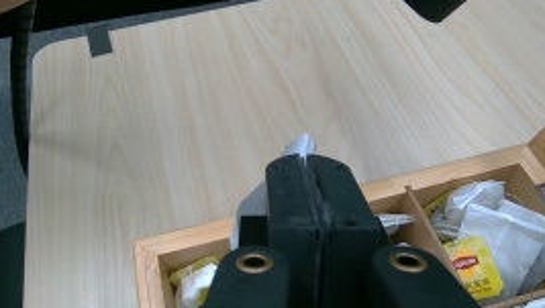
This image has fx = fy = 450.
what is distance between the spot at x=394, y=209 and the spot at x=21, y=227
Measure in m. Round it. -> About 0.33 m.
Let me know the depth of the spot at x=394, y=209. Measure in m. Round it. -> About 0.25 m.
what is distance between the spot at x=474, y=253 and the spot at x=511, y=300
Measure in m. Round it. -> About 0.03 m.
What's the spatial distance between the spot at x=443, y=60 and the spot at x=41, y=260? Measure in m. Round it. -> About 0.37 m.
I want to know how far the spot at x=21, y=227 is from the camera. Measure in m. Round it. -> About 0.39 m.
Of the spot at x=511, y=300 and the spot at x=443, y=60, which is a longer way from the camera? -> The spot at x=443, y=60.
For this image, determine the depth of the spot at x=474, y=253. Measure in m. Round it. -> About 0.23 m.
